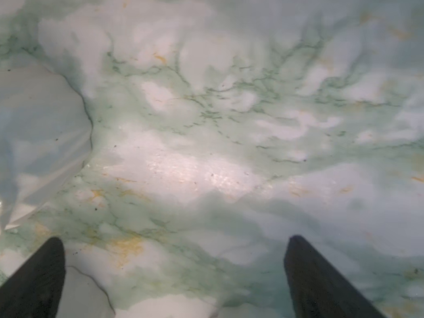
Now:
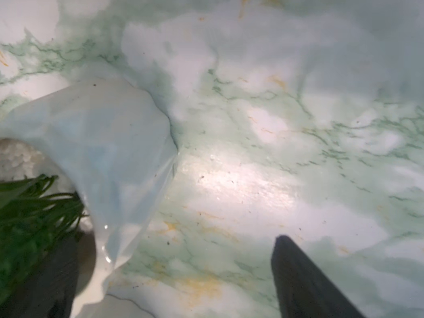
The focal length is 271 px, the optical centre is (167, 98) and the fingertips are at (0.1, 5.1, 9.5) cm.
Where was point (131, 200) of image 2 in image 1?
[26, 155]
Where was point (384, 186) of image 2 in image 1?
[251, 138]
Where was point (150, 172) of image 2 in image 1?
[50, 136]
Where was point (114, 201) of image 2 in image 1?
[6, 156]
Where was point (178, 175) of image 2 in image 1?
[96, 146]
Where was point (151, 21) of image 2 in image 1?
[59, 15]
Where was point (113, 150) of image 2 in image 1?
[7, 115]
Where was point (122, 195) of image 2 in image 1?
[15, 151]
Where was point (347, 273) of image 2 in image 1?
[237, 217]
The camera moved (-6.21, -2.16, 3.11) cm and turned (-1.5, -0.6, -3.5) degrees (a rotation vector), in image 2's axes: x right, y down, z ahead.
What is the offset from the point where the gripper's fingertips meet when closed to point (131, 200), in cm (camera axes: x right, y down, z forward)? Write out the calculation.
In image 1: (26, 155)
Lens distortion: small
With the camera's turn undone = (26, 155) rotated by (1.5, 0.6, 3.5) degrees = (27, 139)
Disparity in x = 27 - 131 = -104 px
Pixels from centre = 27 - 167 = -140 px
Depth = (focal length * move right - pixels from centre * move ahead) / disparity = (271 * (-6.21) - (-140) * 3.11) / (-104) = (-1682.91 - (-435.4)) / (-104) = -1247.51 / (-104) = 12.0 cm
Right of the camera: about -1.6 cm
Down from the camera: about 4.2 cm
Offset = (right, down, depth) - fingertips = (-1.6, 4.2, 12.0) - (0.1, 5.1, 9.5) = (-1.7, -0.9, 2.5) cm
If I closed now, would that point be between the fingertips? no
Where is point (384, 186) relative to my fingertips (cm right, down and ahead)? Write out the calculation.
In image 1: (251, 138)
Lens distortion: small
With the camera's turn undone = (251, 138) rotated by (1.5, 0.6, 3.5) degrees = (251, 136)
Disparity in x = 251 - 384 = -133 px
Pixels from centre = 251 - 167 = 84 px
Depth = (focal length * move right - pixels from centre * move ahead) / disparity = (271 * (-6.21) - 84 * 3.11) / (-133) = (-1682.91 - 261.24) / (-133) = -1944.15 / (-133) = 14.6 cm
Right of the camera: about 11.7 cm
Down from the camera: about 4.4 cm
Offset = (right, down, depth) - fingertips = (11.7, 4.4, 14.6) - (0.1, 5.1, 9.5) = (11.6, -0.7, 5.1) cm
If I closed now, would that point be between the fingertips? no
